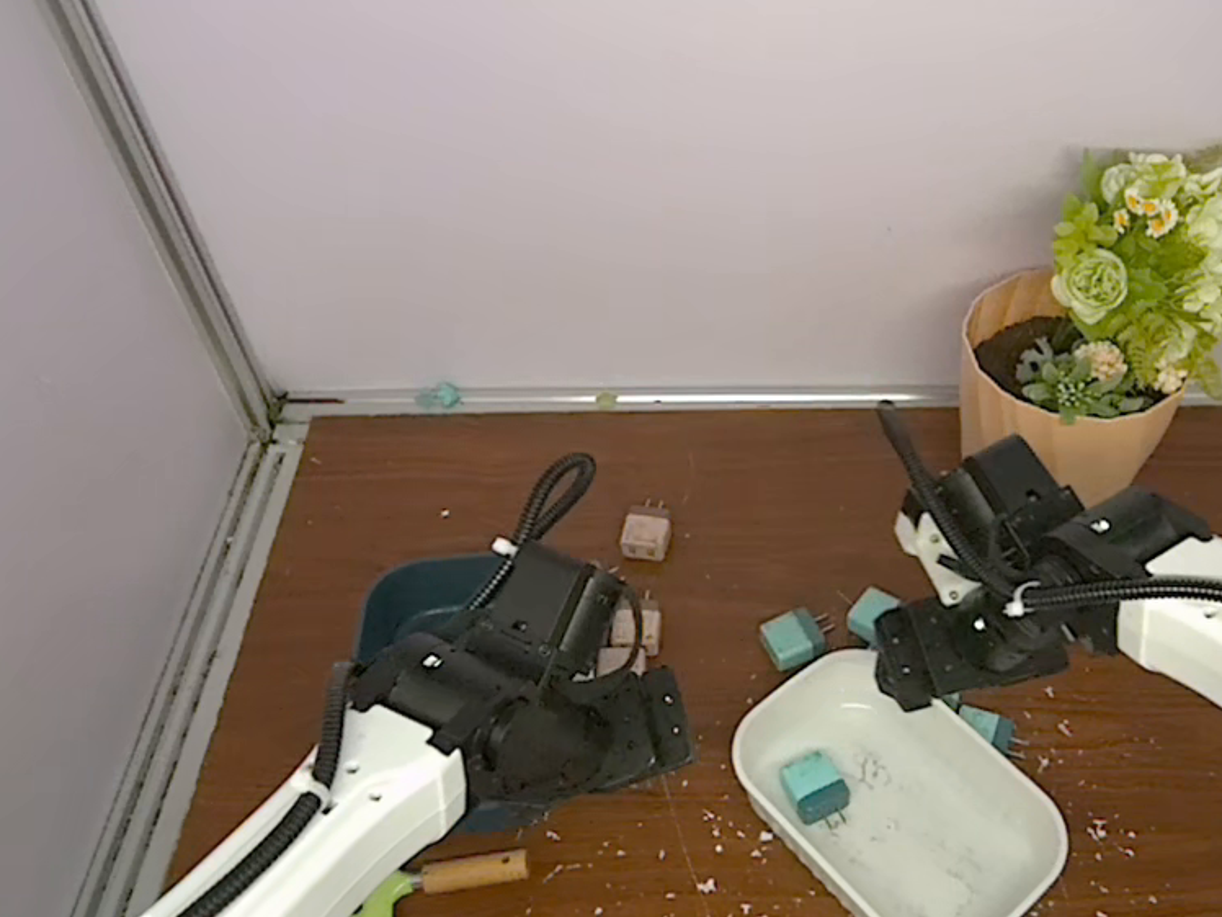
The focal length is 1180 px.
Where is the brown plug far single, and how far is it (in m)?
(644, 530), 1.100 m
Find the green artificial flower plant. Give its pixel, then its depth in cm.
(1154, 286), 93.4 cm
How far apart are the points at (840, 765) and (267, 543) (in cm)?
59.6
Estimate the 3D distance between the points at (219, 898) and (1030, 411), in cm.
71.3
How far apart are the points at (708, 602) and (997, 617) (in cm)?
41.3
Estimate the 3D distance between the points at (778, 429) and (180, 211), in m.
0.595
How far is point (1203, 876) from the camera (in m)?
0.912
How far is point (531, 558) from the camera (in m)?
0.652
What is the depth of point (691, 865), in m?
0.917
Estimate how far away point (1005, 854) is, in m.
0.913
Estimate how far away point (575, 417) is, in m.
1.235
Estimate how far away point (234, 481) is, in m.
1.244
